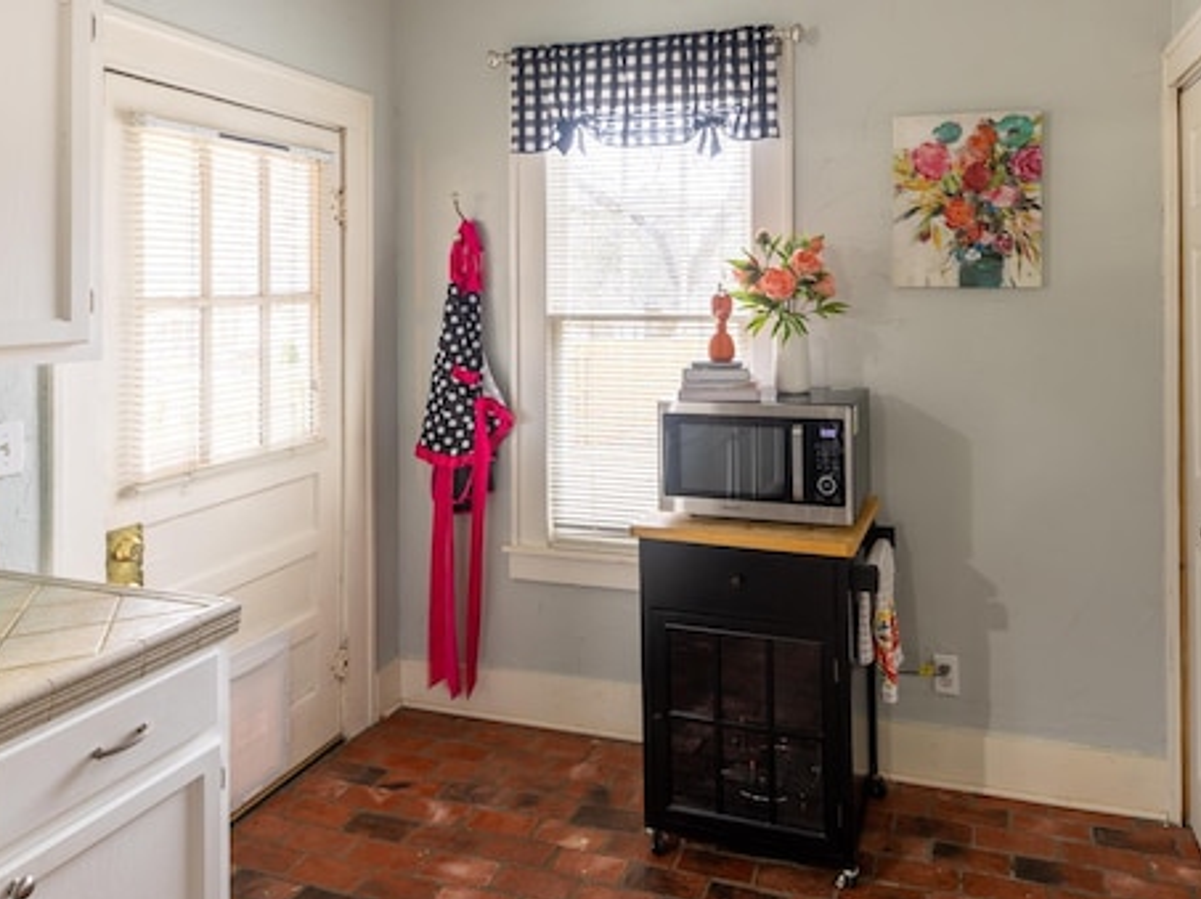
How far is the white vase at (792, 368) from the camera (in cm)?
289.3
